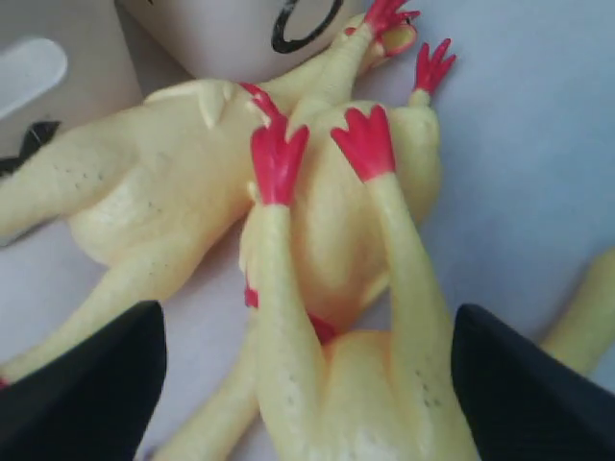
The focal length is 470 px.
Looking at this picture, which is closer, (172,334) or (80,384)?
(80,384)

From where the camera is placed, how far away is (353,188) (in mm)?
218

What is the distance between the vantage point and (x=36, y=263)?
0.273 meters

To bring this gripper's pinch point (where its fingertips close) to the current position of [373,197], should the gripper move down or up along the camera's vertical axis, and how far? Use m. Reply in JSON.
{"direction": "up", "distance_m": 0.037}

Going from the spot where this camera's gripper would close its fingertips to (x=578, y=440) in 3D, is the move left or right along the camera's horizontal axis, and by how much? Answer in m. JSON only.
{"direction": "right", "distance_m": 0.037}

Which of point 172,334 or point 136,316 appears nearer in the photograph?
point 136,316

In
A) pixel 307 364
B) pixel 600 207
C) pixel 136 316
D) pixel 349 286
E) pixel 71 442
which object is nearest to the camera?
pixel 71 442

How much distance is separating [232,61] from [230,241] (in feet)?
0.372

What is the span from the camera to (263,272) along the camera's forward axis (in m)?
0.201

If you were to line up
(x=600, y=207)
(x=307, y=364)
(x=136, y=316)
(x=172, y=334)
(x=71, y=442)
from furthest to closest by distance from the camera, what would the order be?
(x=600, y=207) > (x=172, y=334) > (x=307, y=364) > (x=136, y=316) > (x=71, y=442)

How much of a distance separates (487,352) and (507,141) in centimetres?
26.2

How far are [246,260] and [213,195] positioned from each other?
39 mm

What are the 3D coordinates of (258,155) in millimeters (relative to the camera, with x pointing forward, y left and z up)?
(206, 21, 23)

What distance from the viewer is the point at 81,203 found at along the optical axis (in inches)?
8.21

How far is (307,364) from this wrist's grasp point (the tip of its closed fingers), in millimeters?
70

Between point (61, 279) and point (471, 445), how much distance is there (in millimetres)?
225

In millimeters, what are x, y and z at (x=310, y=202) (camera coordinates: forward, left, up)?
(217, -2, 3)

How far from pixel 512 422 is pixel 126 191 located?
18.0 cm

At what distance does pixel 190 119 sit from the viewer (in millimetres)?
240

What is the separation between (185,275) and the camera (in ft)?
0.782

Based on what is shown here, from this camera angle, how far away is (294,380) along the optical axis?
7.13 inches

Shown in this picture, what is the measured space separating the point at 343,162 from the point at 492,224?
131 mm

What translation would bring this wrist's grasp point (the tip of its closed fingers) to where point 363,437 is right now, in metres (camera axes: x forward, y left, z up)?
(0.049, -0.019, -0.049)

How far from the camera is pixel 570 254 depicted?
293mm

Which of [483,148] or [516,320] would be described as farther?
[483,148]

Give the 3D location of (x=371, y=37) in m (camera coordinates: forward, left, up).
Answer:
(0.296, -0.040, 0.106)

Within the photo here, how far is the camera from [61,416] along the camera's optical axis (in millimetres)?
72
